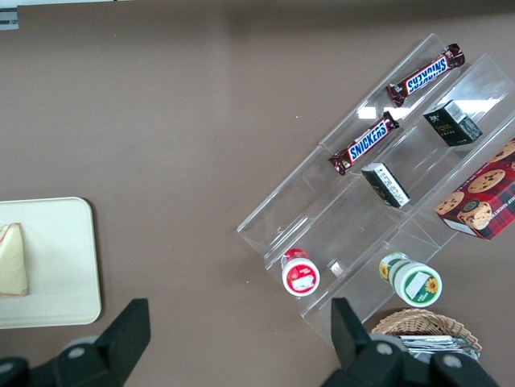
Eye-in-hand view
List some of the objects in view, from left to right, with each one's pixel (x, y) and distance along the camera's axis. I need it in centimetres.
1. white cup red lid: [300, 276], 41.5 cm
2. chocolate bar: [344, 160], 53.4 cm
3. clear plastic organizer: [345, 229], 62.0 cm
4. chocolate bar: [378, 176], 45.3 cm
5. white cup green label: [421, 287], 38.0 cm
6. small black box: [448, 121], 47.1 cm

